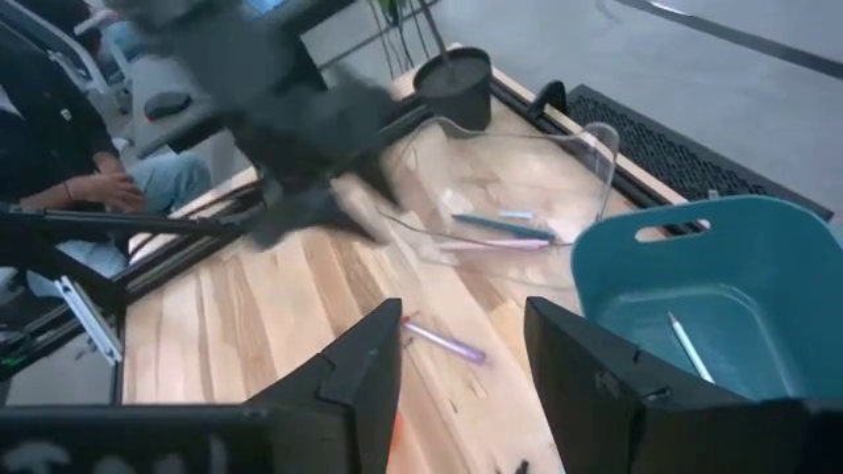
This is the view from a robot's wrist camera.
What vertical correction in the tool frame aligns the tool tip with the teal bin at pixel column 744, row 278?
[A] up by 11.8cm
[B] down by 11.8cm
B
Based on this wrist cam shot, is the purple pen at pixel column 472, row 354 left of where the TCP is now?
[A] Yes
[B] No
B
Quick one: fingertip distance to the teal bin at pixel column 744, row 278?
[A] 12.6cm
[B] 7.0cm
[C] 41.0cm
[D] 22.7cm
C
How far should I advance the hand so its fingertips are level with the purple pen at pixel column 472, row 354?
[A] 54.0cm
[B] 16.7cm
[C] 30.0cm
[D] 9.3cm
C
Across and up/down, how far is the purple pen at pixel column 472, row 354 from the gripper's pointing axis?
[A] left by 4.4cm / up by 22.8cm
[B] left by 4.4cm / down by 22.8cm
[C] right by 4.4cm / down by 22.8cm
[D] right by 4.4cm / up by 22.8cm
C
